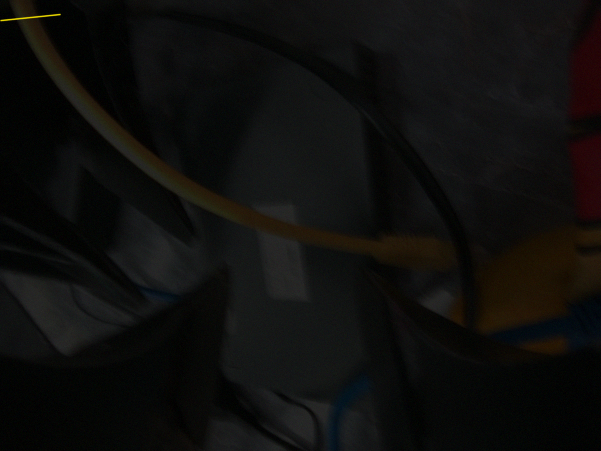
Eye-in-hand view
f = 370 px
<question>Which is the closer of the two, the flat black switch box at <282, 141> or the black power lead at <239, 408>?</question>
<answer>The flat black switch box.</answer>
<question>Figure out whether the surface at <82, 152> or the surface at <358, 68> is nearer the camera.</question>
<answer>The surface at <358, 68>.</answer>
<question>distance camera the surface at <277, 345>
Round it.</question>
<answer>18 centimetres.</answer>
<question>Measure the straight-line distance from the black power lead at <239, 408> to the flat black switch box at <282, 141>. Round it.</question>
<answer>18 centimetres.</answer>
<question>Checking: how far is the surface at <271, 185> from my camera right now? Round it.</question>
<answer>16 centimetres.</answer>
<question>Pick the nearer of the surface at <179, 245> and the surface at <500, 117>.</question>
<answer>The surface at <500, 117>.</answer>
